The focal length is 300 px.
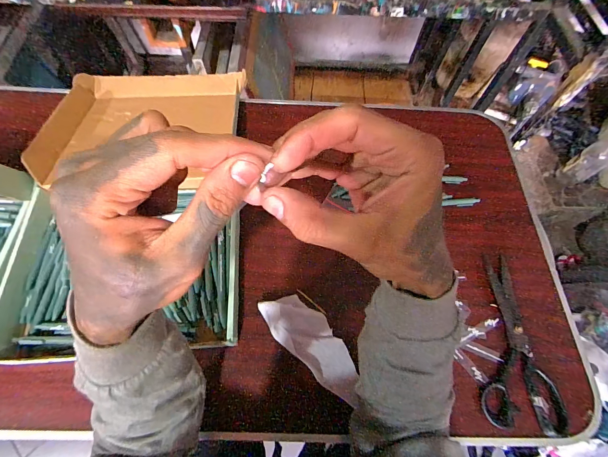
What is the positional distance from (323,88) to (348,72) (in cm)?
17.6

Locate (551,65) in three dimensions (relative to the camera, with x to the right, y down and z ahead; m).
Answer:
(0.857, -0.563, 1.051)

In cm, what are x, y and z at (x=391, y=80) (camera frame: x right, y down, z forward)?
(43.3, -73.0, 150.0)

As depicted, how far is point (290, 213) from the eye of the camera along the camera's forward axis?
16.1cm

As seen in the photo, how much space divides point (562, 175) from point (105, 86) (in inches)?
60.85

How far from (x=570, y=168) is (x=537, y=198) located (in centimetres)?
15.2

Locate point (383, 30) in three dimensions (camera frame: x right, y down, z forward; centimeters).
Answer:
(36.7, -91.4, 140.1)

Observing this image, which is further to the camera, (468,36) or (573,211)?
(573,211)

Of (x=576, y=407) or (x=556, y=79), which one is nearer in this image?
(x=576, y=407)

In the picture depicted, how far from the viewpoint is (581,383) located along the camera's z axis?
0.414 meters

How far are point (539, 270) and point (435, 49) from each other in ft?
3.878

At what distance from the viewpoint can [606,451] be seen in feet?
2.413

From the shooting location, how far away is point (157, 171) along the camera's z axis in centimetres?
13.8

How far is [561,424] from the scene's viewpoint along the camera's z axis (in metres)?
0.398

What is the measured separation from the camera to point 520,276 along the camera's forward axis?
48.2cm

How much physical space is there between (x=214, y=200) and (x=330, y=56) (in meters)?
1.560

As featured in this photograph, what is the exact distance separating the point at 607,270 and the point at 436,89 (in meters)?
0.902

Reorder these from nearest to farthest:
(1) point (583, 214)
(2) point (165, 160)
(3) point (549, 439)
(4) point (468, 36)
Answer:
(2) point (165, 160) < (3) point (549, 439) < (4) point (468, 36) < (1) point (583, 214)

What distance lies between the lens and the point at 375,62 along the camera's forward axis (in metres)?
1.496

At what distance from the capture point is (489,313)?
1.523ft

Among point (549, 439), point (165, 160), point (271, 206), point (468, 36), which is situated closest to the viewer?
point (165, 160)

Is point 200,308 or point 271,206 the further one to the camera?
point 200,308

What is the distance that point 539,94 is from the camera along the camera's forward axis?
112.0 centimetres
